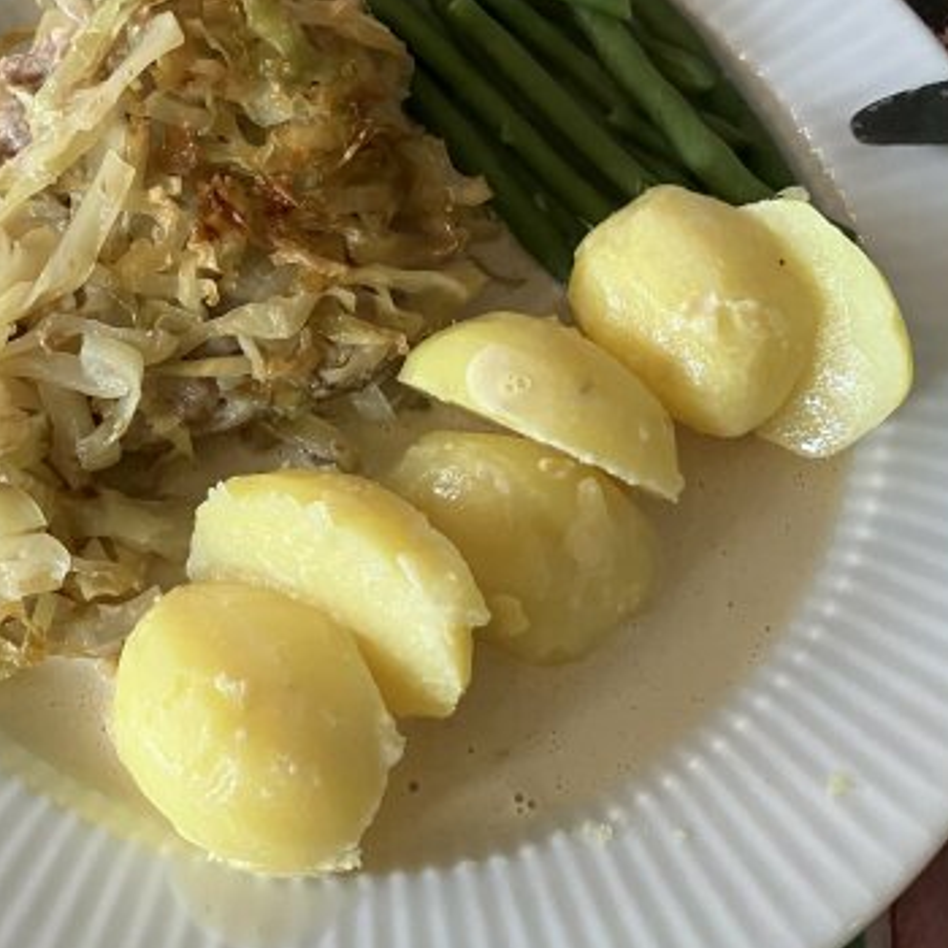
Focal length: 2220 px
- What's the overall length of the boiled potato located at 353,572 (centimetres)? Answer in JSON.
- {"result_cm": 5.1}
